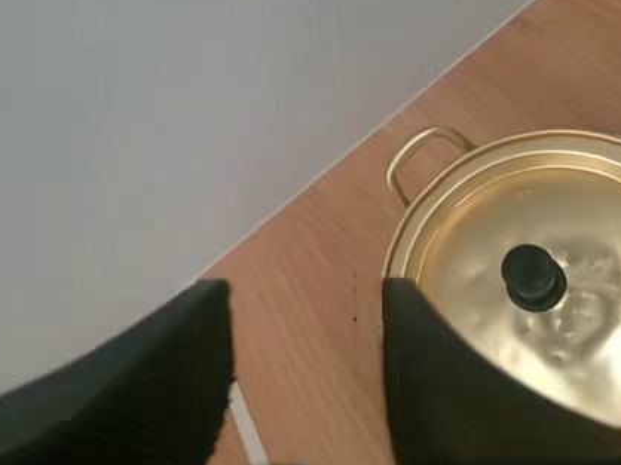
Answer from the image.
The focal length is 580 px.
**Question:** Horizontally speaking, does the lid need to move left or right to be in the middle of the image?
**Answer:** left

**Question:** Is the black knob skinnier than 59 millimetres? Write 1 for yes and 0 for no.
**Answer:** 1

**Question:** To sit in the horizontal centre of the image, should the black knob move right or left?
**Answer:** left

